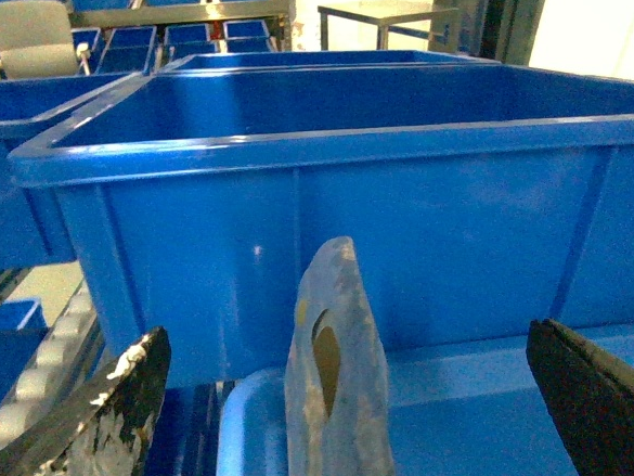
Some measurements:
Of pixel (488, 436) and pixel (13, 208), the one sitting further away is pixel (13, 208).
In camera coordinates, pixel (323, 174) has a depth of 23.3 cm.
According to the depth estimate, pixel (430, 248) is 27.1 cm from the camera.
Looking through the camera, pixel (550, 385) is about 9.6 cm away.
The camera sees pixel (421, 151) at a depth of 23.0 cm.
